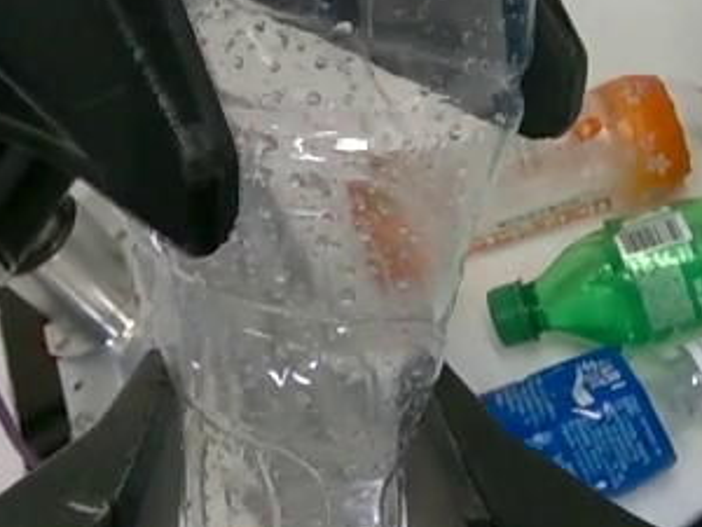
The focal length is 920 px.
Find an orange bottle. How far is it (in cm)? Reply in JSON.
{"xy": [639, 137], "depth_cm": 44.3}
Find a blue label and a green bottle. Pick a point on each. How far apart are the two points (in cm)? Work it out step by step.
Blue label: pixel (583, 411), depth: about 36.9 cm
Green bottle: pixel (661, 272), depth: about 39.6 cm
Difference in the image plane: about 6.8 cm
Depth difference = 39.6 - 36.9 = 2.7 cm
Total distance = sqrt(difference in the image plane^2 + depth difference^2) = sqrt(6.8^2 + 2.7^2) = 7.3 cm
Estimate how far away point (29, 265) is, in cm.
51.8
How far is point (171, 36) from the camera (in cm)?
10.6
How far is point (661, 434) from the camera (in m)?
0.365
